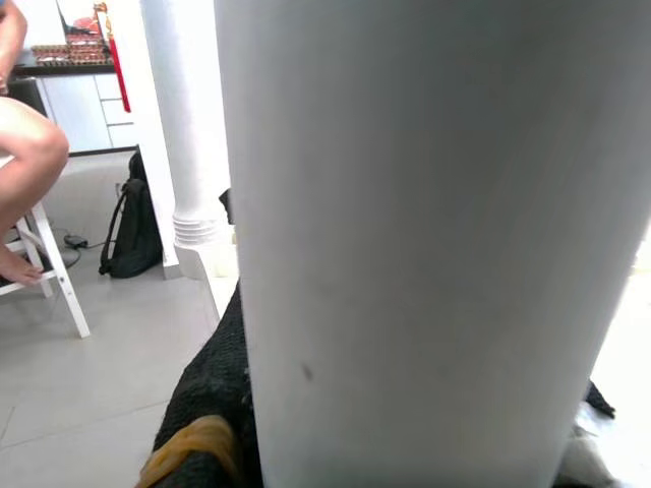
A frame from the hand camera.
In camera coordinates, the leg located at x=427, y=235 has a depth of 0.044 m.
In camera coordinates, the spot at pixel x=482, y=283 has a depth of 0.046 m.
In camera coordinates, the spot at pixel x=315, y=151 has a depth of 0.044 m.
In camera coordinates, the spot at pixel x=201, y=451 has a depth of 0.060 m.
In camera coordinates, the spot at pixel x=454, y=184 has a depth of 0.042 m.
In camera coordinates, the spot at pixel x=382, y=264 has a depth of 0.047 m.
